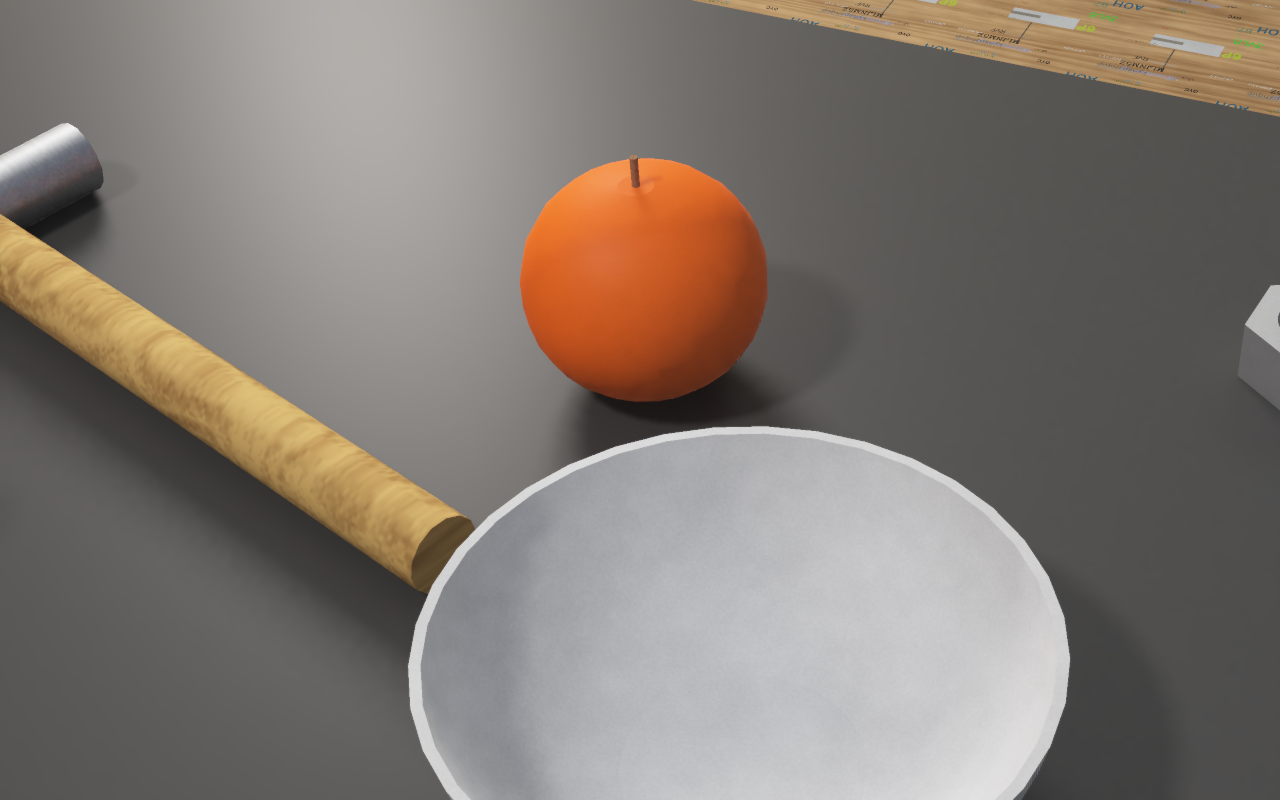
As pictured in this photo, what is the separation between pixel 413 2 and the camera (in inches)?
34.32

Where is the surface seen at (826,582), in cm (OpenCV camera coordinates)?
(5.1, 5.0, 57.5)

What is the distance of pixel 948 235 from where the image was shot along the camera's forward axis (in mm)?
721

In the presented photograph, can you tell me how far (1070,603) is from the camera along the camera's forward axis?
1.920 feet

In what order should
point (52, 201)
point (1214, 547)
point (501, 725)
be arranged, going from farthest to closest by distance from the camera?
point (52, 201), point (1214, 547), point (501, 725)

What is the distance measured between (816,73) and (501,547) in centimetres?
31.7

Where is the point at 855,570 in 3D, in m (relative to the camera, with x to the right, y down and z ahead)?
(0.058, 0.046, 0.572)

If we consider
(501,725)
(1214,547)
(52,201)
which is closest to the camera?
(501,725)

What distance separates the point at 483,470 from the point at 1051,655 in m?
0.205

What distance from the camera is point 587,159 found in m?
0.773

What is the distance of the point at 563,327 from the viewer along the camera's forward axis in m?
0.629

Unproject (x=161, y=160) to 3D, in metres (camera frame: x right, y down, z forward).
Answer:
(-0.180, -0.090, 0.793)

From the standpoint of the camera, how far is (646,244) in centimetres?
61.8

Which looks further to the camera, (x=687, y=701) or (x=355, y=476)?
(x=355, y=476)

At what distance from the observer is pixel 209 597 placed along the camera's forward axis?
0.611 metres

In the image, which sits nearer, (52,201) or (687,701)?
(687,701)

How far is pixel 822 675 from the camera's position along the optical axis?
565 millimetres

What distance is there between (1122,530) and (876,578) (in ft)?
0.274

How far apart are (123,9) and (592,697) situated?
1.486ft

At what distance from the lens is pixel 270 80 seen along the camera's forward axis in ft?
2.730

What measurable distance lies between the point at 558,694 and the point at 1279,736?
187mm

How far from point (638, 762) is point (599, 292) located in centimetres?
14.5
